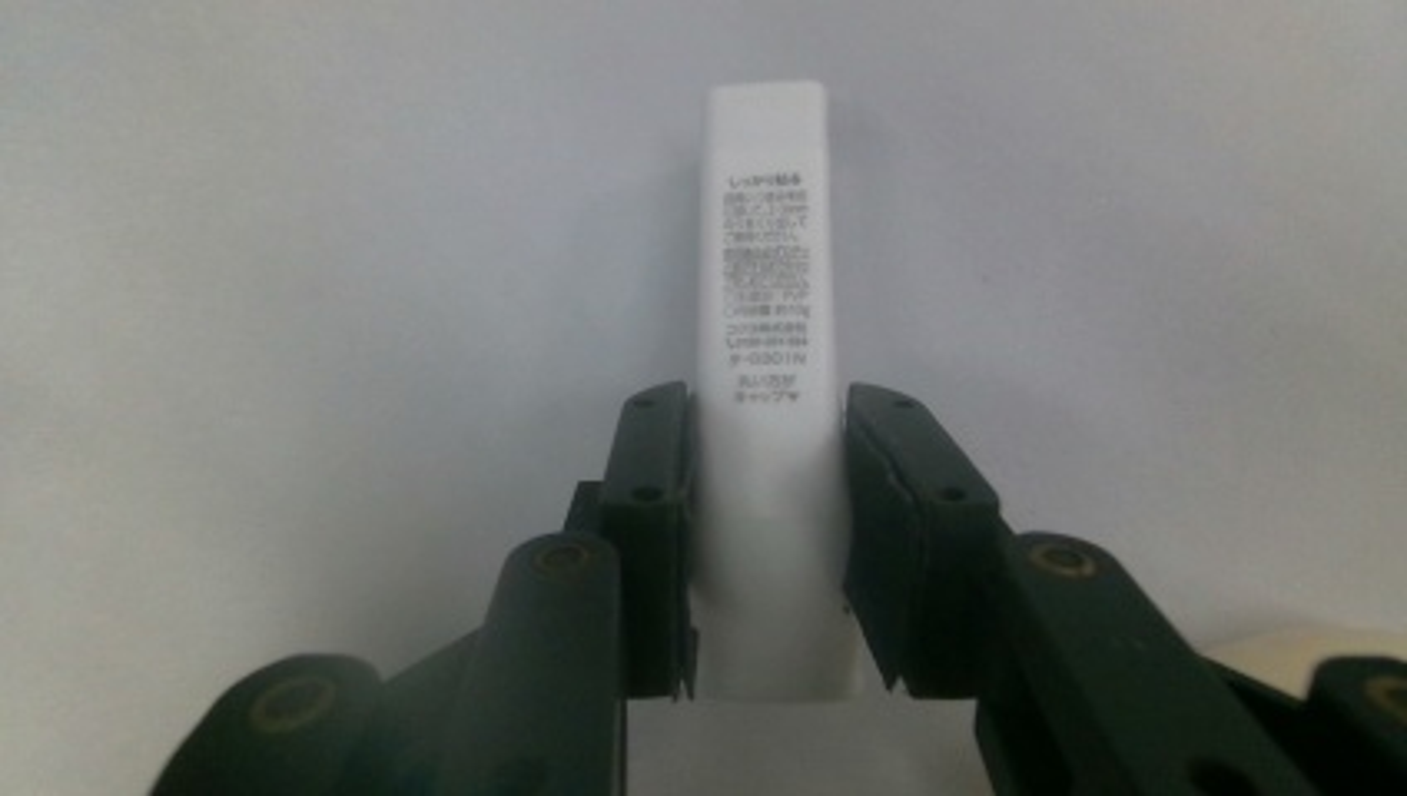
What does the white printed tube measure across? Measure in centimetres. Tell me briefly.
About 1.6 centimetres, judging by the image.
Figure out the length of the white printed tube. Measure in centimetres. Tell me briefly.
Looks like 7.5 centimetres.
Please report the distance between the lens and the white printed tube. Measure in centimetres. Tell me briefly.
Looks like 8.3 centimetres.
